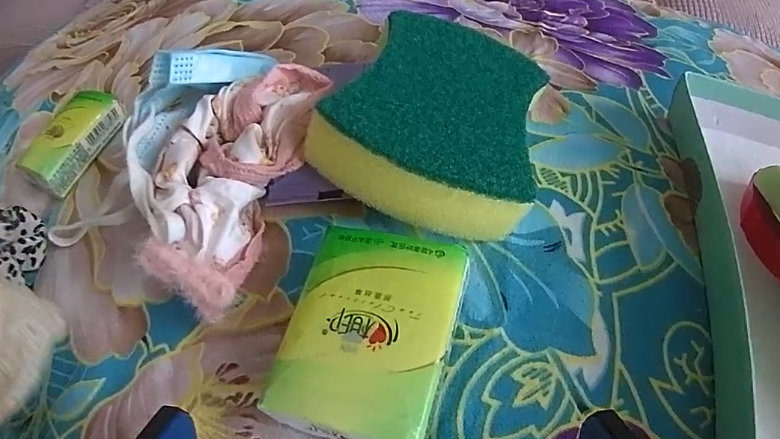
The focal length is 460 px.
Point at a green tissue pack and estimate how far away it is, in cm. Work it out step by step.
Pixel: (356, 374)
Edge pixels: (291, 319), (445, 355)
Apparent size = √((445 - 291)² + (355 - 319)²) = 158 px
Physical size ≈ 4.5 cm
Depth = focal length × physical size / apparent size = 460 × 4.5 / 158 = 13.1 cm
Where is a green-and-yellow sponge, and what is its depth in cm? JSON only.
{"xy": [427, 140], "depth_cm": 13.9}
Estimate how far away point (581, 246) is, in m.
0.158
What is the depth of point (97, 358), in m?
0.156
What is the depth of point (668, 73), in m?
0.213
